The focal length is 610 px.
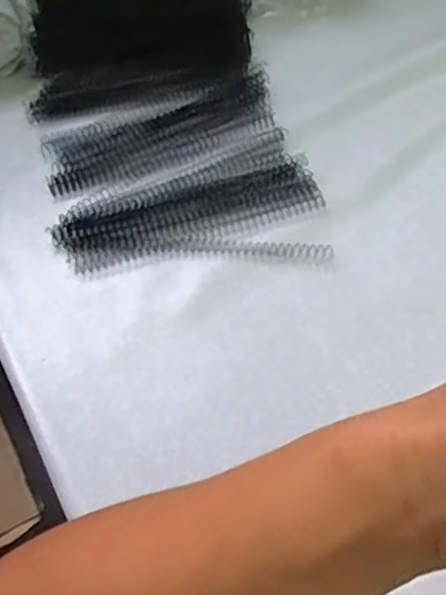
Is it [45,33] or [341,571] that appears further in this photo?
[45,33]

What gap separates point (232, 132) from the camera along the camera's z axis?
0.58 m

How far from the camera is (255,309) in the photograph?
0.48 metres

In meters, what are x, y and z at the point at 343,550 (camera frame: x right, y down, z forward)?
(0.036, 0.076, 0.194)

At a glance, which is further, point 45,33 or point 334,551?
point 45,33

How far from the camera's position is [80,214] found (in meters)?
0.51

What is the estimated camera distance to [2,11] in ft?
1.84

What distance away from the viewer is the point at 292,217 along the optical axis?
20.86 inches

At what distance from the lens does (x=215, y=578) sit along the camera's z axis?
0.693 feet

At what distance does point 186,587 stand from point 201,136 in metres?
0.44

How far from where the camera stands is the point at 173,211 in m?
0.52

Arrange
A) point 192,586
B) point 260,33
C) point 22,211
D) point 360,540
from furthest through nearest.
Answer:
point 260,33
point 22,211
point 192,586
point 360,540

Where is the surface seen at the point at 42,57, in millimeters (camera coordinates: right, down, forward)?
(-188, -250, 611)

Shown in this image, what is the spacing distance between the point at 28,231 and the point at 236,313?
189 millimetres

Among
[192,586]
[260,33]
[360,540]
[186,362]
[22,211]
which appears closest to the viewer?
[360,540]

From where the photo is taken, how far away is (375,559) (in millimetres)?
194

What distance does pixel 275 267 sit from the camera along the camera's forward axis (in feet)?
1.67

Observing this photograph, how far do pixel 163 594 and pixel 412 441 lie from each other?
107 mm

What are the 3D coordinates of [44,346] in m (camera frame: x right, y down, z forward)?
(-0.134, 0.037, 0.453)

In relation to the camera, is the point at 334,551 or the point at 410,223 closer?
the point at 334,551

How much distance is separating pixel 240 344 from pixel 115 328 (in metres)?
0.10

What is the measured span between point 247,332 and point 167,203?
138 millimetres

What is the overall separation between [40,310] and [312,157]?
27.8 cm
